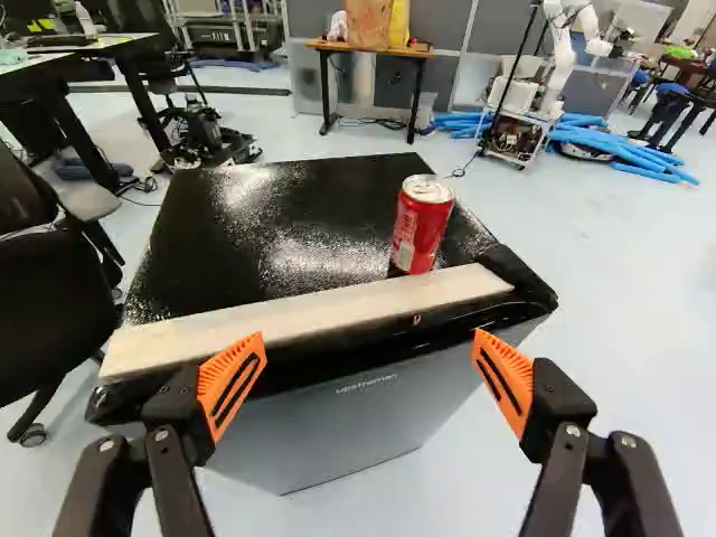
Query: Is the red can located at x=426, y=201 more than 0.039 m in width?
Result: yep
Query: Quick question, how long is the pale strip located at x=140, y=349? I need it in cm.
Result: I make the pale strip located at x=140, y=349 about 41.3 cm.
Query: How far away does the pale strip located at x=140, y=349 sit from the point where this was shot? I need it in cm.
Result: I'd estimate 24.0 cm.
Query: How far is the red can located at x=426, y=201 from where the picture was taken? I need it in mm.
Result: 256 mm from the camera.
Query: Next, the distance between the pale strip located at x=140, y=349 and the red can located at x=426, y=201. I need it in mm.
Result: About 297 mm, straight-line.
